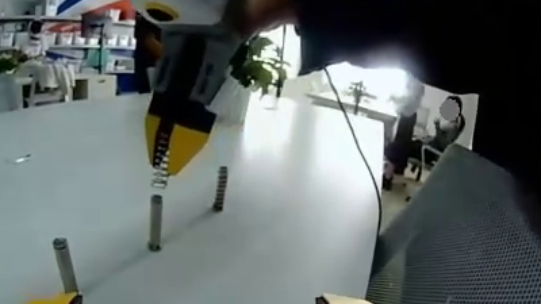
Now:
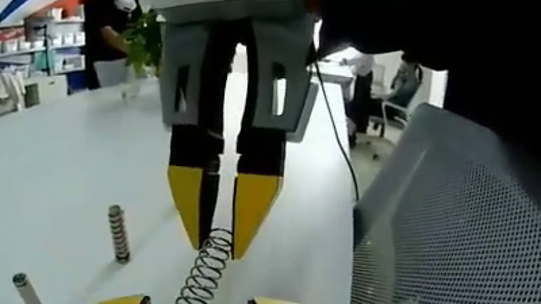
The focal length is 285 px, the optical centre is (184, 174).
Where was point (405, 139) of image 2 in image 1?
[431, 178]
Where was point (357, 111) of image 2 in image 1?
[397, 152]
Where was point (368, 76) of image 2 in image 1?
[412, 117]
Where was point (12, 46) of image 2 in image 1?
[67, 39]
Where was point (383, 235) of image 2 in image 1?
[400, 267]
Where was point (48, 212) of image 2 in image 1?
[90, 200]
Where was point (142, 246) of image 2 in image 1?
[176, 238]
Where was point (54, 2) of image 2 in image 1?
[113, 2]
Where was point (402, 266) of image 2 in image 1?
[412, 296]
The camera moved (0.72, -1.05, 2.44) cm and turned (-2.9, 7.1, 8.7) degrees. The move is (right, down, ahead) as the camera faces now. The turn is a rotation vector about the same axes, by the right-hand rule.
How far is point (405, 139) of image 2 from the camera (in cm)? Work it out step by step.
In image 1: (431, 178)
Lens distortion: too large to triangulate
Depth ≈ 26.4 cm
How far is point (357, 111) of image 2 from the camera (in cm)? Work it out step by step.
In image 1: (397, 152)
Lens distortion: too large to triangulate
Depth ≈ 292.4 cm
